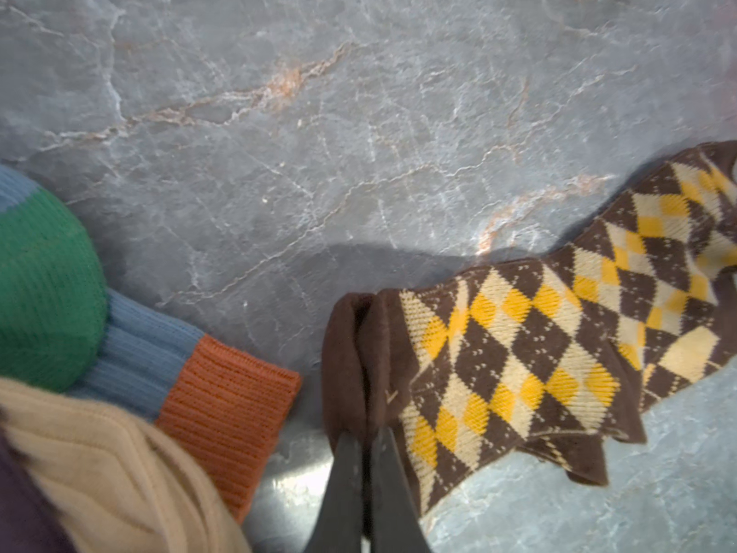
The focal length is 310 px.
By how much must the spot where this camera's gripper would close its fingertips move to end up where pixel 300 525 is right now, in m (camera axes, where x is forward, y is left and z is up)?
(0.026, 0.023, -0.042)

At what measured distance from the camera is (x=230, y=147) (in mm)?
120

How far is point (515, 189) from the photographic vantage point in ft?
0.529

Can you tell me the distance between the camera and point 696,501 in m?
0.191

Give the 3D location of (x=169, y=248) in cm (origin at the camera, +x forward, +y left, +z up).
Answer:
(11.2, 7.4, 1.0)

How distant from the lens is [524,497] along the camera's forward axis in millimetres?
154

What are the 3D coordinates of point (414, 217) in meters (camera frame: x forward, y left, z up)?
(0.143, -0.021, 0.025)

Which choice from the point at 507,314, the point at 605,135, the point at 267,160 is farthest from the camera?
the point at 605,135

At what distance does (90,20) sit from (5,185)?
6.6 centimetres

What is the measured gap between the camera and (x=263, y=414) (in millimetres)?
113

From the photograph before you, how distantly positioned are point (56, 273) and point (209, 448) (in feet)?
0.233

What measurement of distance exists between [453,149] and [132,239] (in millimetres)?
141

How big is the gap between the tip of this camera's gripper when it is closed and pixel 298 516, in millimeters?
53

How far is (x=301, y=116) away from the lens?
0.423 feet

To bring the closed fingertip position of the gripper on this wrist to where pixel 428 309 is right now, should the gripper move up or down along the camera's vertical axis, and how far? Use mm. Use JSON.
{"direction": "up", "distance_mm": 36}

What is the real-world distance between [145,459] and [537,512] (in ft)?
0.566

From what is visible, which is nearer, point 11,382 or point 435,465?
point 11,382

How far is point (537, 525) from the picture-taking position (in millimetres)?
156

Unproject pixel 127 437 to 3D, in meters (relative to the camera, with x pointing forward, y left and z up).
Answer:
(0.083, 0.067, -0.041)

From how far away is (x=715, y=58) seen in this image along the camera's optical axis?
0.219 metres

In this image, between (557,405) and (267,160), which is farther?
(557,405)

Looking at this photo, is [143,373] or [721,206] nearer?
[143,373]

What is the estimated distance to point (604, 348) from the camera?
0.530ft

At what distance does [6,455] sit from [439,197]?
6.52 inches

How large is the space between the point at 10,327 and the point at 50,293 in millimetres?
12

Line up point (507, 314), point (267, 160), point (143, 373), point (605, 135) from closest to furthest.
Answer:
point (143, 373) → point (267, 160) → point (507, 314) → point (605, 135)

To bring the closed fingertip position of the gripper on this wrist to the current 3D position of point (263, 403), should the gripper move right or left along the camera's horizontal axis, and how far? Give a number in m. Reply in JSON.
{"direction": "left", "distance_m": 0.035}
